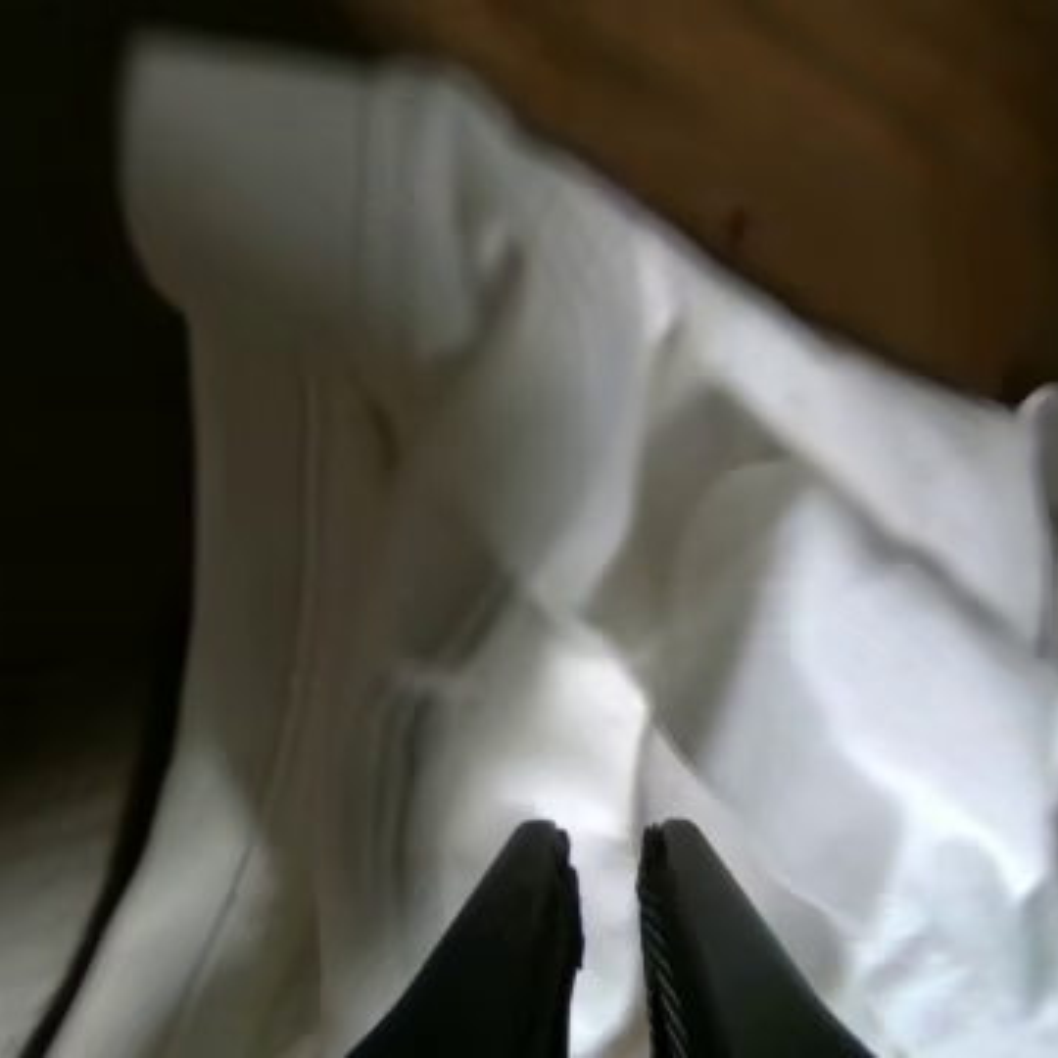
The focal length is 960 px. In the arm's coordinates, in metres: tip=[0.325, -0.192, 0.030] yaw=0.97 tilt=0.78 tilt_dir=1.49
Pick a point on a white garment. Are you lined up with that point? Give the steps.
White garment: pixel (645, 571)
Going straight down, the gripper lands at: (413, 766)
Offset right in the picture ≈ 0.039 m
Offset up in the picture ≈ 0.022 m
Picture right, in the arm's axes = (cos(yaw), sin(yaw)) = (cos(0.97), sin(0.97)) = (0.565, 0.825)
Picture up, in the arm's axes = (-sin(yaw), cos(yaw)) = (-0.825, 0.565)
Move = offset right × picture right + offset up × picture up = 0.039 × (0.565, 0.825) + 0.022 × (-0.825, 0.565) = (0.004, 0.045) m
Target = tip + move = (0.325, -0.192) + (0.004, 0.045) = (0.329, -0.147) m
Length of the move = √(0.004² + 0.045²) = 0.045 m
Lined up (within 0.02 m)? 0.045 ≥ 0.02, so no
